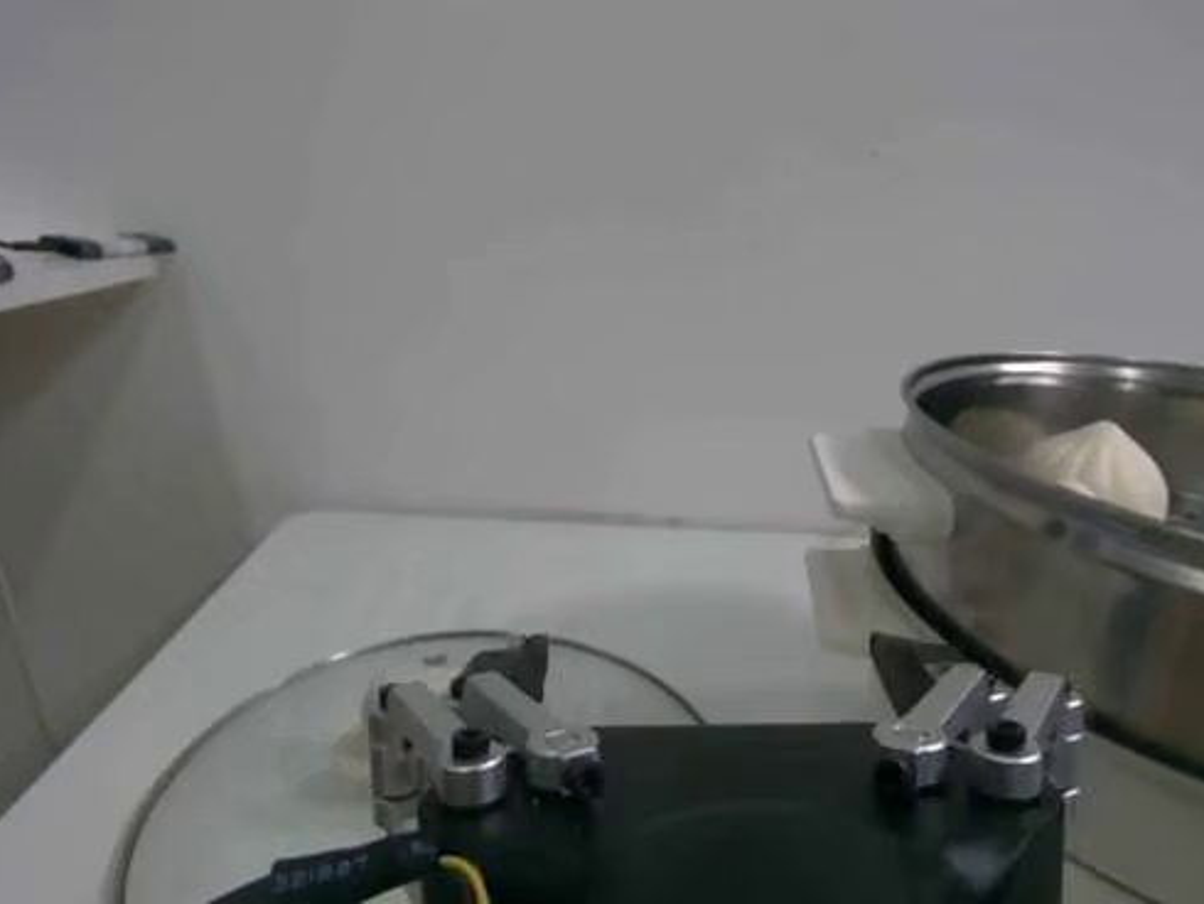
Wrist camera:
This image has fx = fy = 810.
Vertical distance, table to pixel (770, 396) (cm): 12.0
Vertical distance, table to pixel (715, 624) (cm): 0.0
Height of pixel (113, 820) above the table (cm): 0.0
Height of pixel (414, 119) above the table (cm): 31.6
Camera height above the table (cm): 31.5
